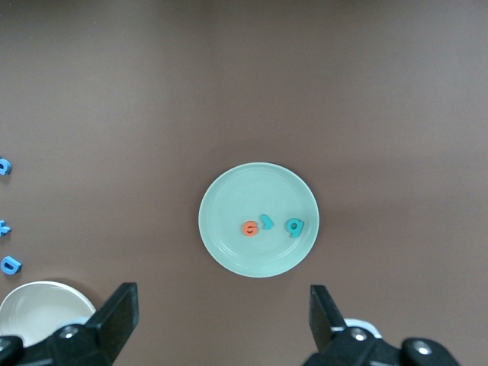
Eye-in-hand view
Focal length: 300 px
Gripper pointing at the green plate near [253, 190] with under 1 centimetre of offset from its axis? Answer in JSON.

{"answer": false}

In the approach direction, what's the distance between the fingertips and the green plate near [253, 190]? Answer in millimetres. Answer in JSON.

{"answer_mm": 338}

